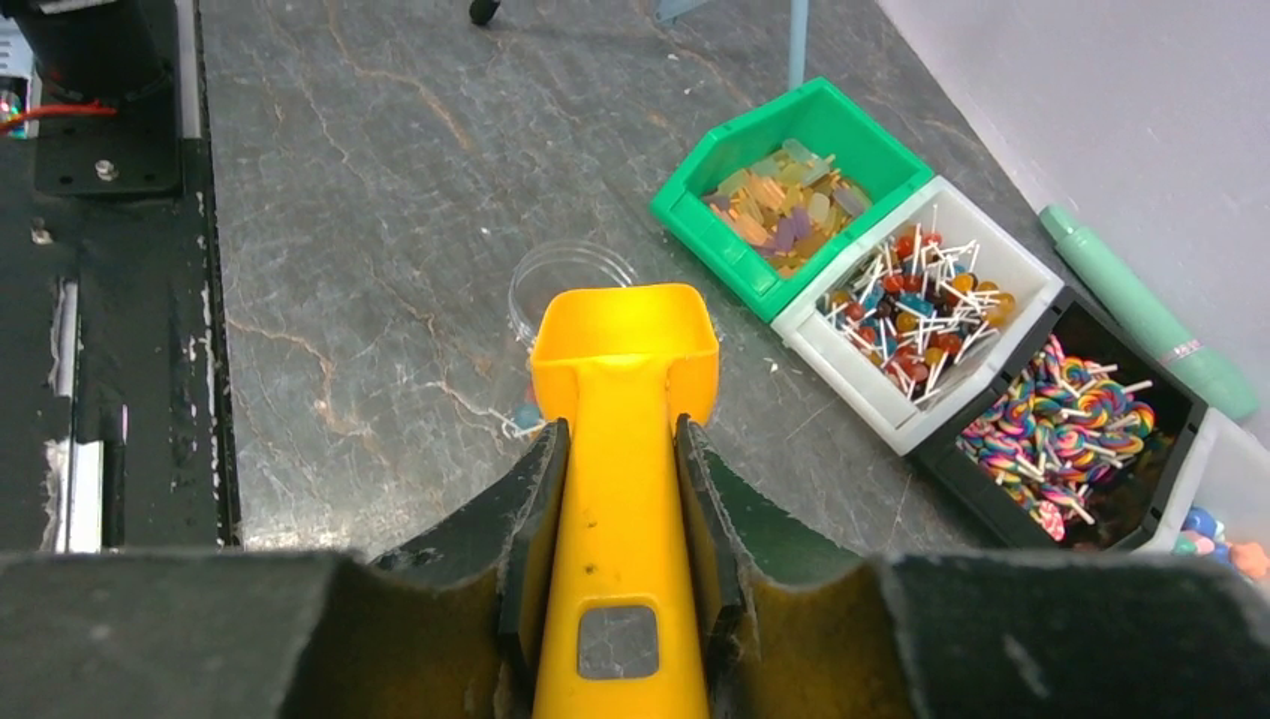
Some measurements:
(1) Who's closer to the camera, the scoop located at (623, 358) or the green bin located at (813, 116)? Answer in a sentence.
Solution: From the camera's viewpoint, the closer of the scoop located at (623, 358) and the green bin located at (813, 116) is the scoop.
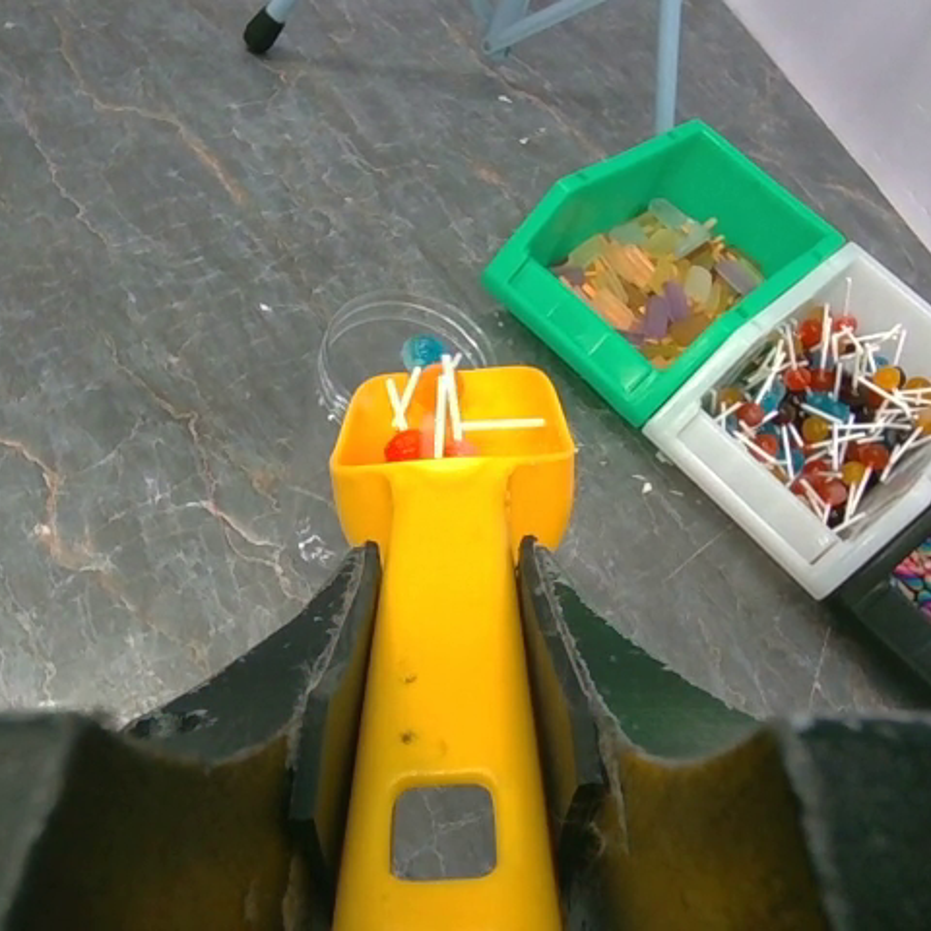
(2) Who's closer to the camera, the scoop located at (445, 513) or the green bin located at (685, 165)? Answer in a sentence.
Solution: From the camera's viewpoint, the closer of the scoop located at (445, 513) and the green bin located at (685, 165) is the scoop.
